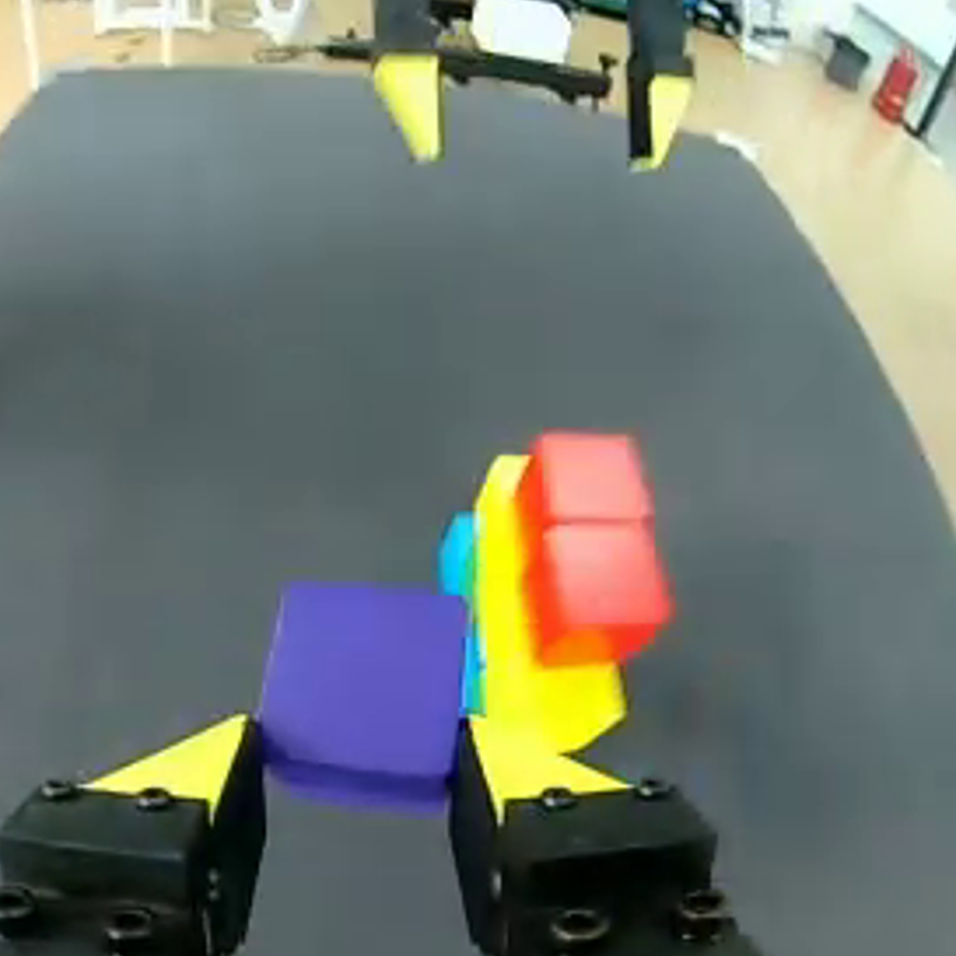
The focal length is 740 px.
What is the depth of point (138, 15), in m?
2.52
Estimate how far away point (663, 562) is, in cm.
33.5
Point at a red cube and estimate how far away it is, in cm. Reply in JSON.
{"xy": [597, 597], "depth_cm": 18.2}
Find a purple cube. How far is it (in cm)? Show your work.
Position in the image: (365, 660)
Opposite edges: (266, 685), (457, 704)
Size in the image = sqrt((457 - 266)**2 + (704 - 685)**2) = 192 px
Physical size ~ 2.8 cm
Distance = focal length * physical size / size in the image = 740 * 2.8 / 192 = 10.8 cm
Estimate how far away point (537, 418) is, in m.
0.38
